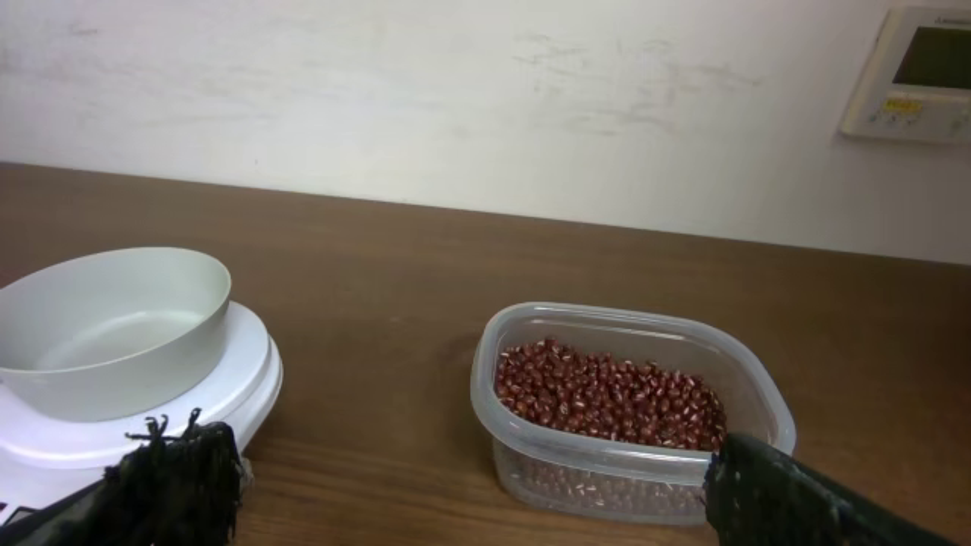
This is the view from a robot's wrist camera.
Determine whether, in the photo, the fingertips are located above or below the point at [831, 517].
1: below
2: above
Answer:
2
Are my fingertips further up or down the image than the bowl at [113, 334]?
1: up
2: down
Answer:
2
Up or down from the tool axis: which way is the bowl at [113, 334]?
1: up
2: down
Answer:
2
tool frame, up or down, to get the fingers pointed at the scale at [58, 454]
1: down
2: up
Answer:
1
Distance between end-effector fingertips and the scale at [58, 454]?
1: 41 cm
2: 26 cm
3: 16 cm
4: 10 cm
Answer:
2
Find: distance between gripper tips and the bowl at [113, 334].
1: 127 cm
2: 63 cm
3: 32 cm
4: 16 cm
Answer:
3
